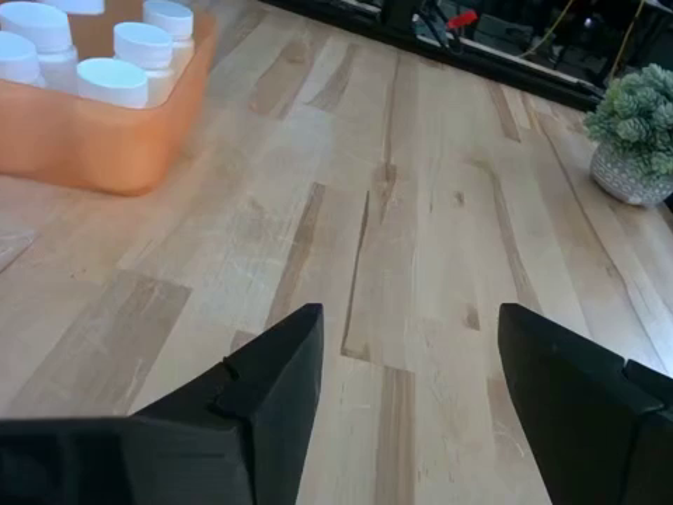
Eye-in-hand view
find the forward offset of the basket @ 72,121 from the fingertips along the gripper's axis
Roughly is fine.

That'd be 7 inches.

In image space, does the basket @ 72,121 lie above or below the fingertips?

In the picture, the basket @ 72,121 is above the fingertips.

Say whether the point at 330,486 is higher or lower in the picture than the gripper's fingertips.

The point at 330,486 is lower in the picture.

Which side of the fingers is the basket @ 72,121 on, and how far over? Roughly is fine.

Probably 7 inches left.

